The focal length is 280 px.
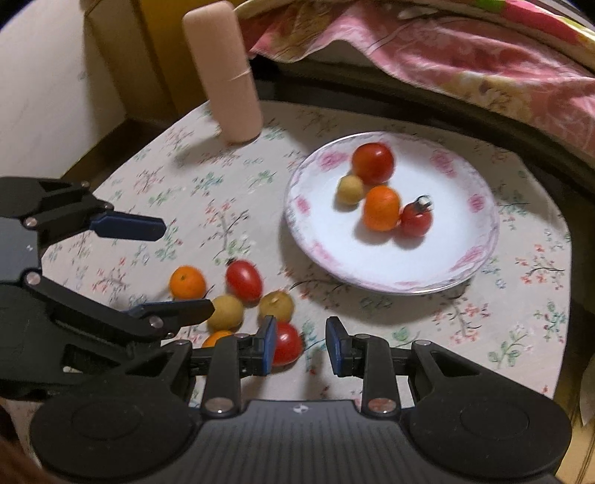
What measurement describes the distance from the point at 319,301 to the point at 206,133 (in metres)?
0.30

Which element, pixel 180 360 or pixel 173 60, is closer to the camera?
pixel 180 360

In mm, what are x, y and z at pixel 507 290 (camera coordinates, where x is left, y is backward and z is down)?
(-169, -179, 27)

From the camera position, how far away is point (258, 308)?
210 mm

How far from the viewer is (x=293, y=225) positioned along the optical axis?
205 mm

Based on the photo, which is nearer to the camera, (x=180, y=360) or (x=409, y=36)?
(x=180, y=360)

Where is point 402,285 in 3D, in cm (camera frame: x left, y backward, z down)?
(-6.7, -17.5, 1.8)

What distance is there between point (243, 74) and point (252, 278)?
226 millimetres

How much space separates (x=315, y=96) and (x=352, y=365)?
315 mm

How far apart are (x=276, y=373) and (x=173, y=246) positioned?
160mm

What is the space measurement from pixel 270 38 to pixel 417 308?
331 millimetres

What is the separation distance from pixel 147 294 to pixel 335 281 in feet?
0.56

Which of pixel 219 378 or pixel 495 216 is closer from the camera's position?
pixel 219 378

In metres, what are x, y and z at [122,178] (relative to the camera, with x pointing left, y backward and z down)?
(0.261, -0.332, -0.116)

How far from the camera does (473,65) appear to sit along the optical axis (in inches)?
6.83

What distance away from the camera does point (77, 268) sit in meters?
0.26

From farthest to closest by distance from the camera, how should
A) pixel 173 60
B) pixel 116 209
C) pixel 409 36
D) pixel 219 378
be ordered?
pixel 173 60, pixel 116 209, pixel 409 36, pixel 219 378

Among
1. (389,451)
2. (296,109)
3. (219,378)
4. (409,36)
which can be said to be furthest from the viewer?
(296,109)

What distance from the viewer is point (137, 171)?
33.4 cm

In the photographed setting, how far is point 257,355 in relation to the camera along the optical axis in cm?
10.4

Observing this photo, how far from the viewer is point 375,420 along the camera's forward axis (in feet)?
0.16

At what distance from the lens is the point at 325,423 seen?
0.05 meters

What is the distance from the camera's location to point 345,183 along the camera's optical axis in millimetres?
229
